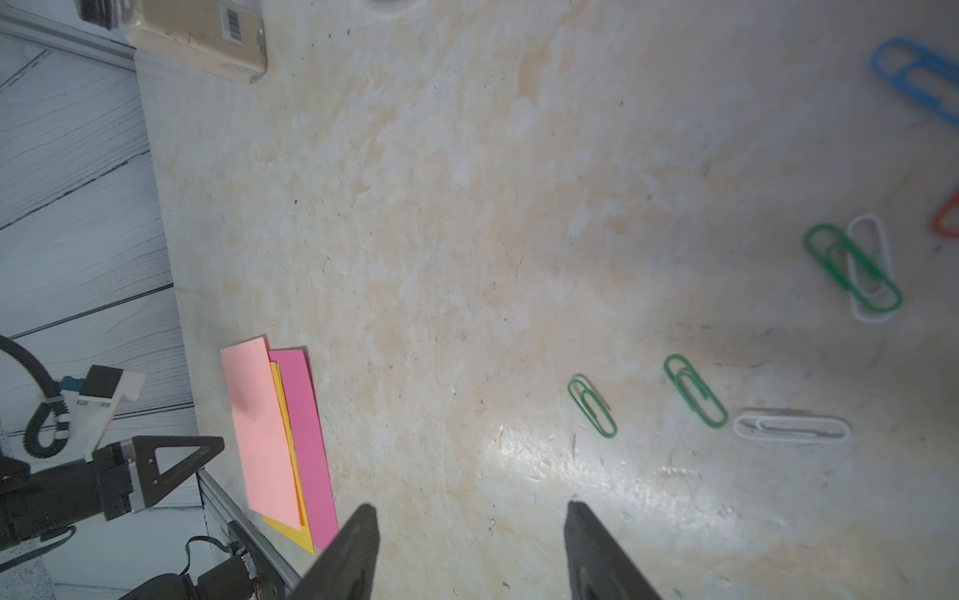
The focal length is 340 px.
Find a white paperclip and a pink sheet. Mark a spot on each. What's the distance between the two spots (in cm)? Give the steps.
White paperclip: pixel (754, 426), depth ≈ 11.5 cm
Pink sheet: pixel (254, 403), depth ≈ 41.9 cm
Difference across the image ≈ 37.4 cm
Depth difference = 41.9 − 11.5 = 30.4 cm
Distance = √(difference across the image² + depth difference²) = √(37.4² + 30.4²) = 48.2 cm
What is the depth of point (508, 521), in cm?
19.0
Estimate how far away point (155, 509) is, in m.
0.639
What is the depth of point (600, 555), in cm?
7.2
